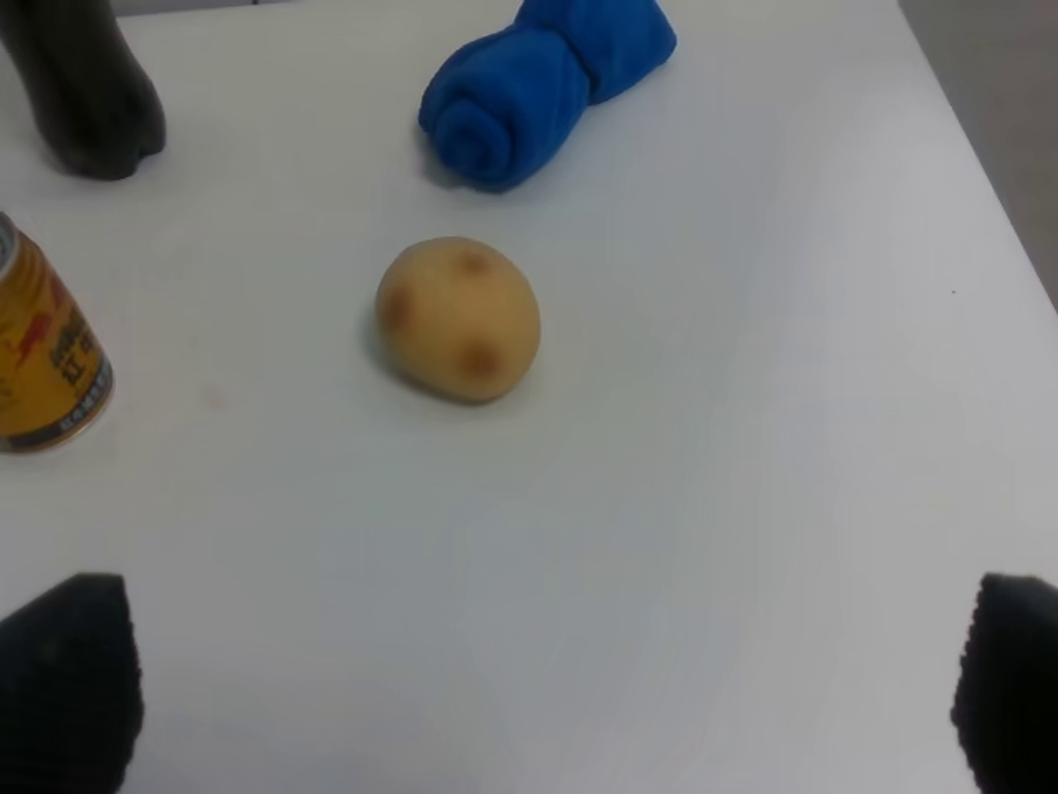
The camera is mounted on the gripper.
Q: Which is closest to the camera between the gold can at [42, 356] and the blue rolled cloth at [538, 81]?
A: Between the gold can at [42, 356] and the blue rolled cloth at [538, 81], the one that comes first in depth is the gold can.
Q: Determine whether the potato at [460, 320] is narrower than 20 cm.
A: yes
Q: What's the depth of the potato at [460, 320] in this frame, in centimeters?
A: The depth of the potato at [460, 320] is 40.7 cm.
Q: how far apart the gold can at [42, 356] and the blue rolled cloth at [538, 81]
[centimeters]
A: The distance from the gold can at [42, 356] to the blue rolled cloth at [538, 81] is 25.9 cm.
